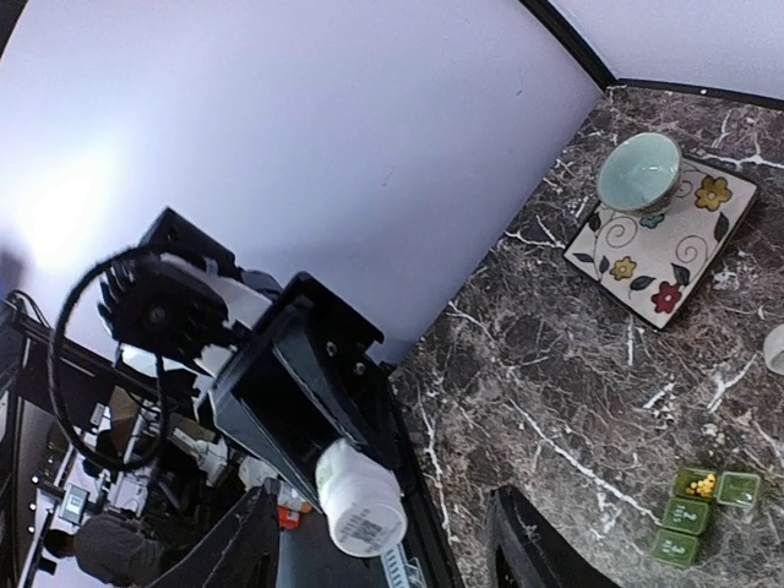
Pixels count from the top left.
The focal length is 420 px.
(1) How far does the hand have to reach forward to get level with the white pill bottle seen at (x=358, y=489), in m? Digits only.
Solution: 0.027
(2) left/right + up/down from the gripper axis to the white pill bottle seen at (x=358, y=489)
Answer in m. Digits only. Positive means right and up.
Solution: [-0.008, -0.027]
